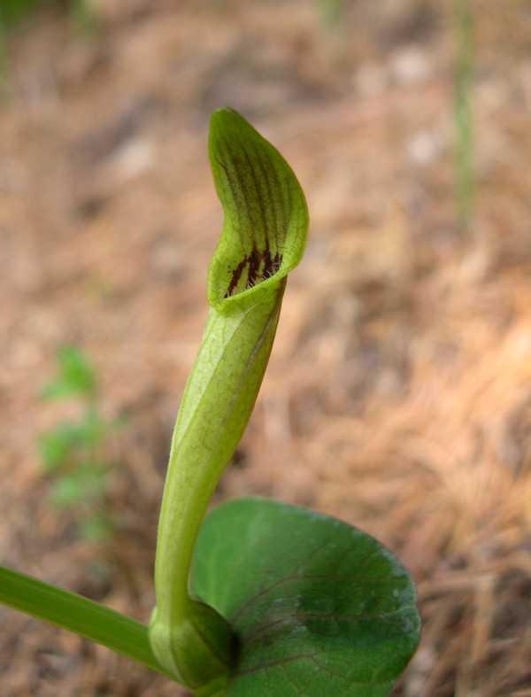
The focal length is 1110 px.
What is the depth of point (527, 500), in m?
0.123
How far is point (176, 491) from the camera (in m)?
0.087
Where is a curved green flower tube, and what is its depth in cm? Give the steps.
Pixel: (225, 383)
Opposite edges: (176, 676), (260, 135)
Size in pixels = sqrt((260 - 176)^2 + (676 - 135)^2) = 547 px
True size ≈ 4.2 cm
Distance = focal length * true size / size in pixels = 1110 * 4.2 / 547 = 8.5 cm
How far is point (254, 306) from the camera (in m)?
0.084
